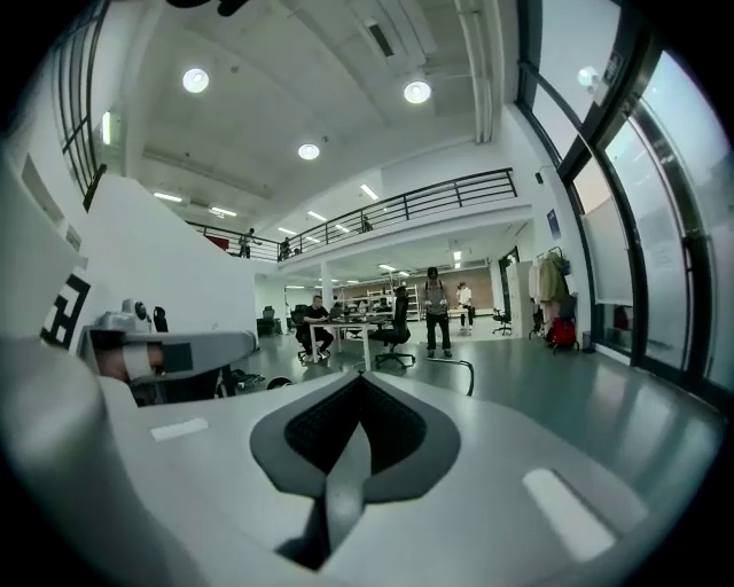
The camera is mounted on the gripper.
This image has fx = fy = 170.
<question>Let me know the depth of the surface at column 382, row 161.
A: 13.1 feet
B: 45.0 feet
C: 19.8 feet
D: 29.8 feet</question>
<answer>A: 13.1 feet</answer>
<question>Checking: how far is the surface at column 288, row 142 from my camera right now?
A: 12.1 feet
B: 5.6 feet
C: 2.6 feet</question>
<answer>A: 12.1 feet</answer>
<question>Check if the surface at column 226, row 219 is closer to camera than the surface at column 499, row 184.
A: Yes
B: No</question>
<answer>B: No</answer>
<question>Find the distance between the surface at column 428, row 224 and the camera.
A: 7.0 feet
B: 17.0 feet
C: 4.5 feet
D: 10.9 feet</question>
<answer>D: 10.9 feet</answer>
<question>How far is the surface at column 322, row 131 from where the picture was taken?
A: 11.6 feet
B: 23.2 feet
C: 46.4 feet</question>
<answer>A: 11.6 feet</answer>
